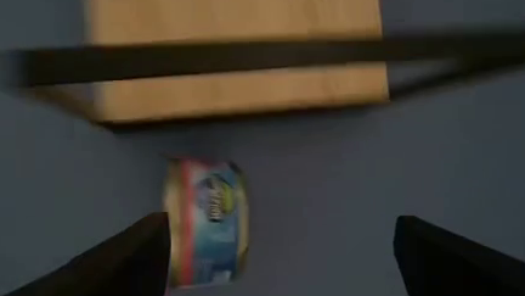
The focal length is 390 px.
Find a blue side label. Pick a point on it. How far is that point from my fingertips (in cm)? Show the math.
Where the fingertips would meet: pixel (288, 236), depth: about 11.0 cm
Blue side label: pixel (209, 223), depth: about 22.3 cm
Forward = object depth - fingertip depth = 22.3 - 11.0 = 11.3 cm
Right of the fingertips: about -3.4 cm
Down from the fingertips: about 1.3 cm
Straight-line distance = sqrt(forward^2 + right^2 + down^2) = sqrt(11.3^2 + (-3.4)^2 + 1.3^2) = 11.9 cm
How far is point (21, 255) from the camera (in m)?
0.280
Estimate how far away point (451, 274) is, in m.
0.082
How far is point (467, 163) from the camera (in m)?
0.344
